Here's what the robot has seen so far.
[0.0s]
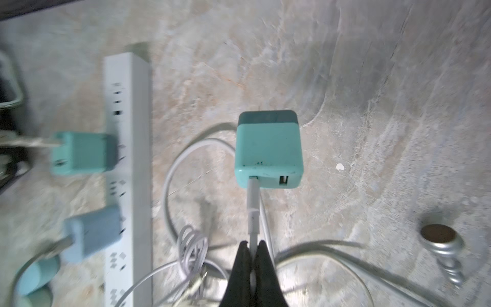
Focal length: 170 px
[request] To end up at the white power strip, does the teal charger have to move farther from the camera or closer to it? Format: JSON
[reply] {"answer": "farther"}
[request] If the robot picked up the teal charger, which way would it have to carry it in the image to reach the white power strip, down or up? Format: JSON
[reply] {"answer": "up"}
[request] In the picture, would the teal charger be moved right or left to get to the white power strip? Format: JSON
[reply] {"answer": "left"}
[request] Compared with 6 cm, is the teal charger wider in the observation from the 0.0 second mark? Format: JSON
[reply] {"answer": false}
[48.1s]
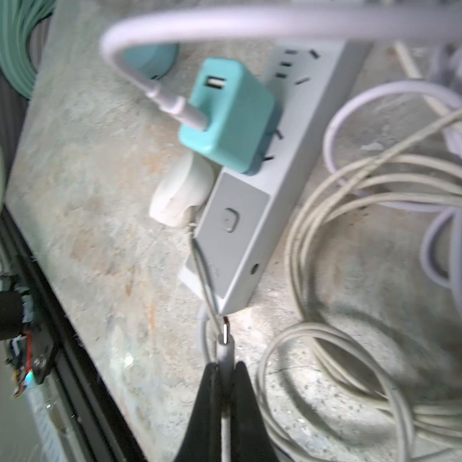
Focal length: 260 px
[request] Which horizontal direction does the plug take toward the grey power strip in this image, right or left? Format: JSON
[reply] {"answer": "right"}
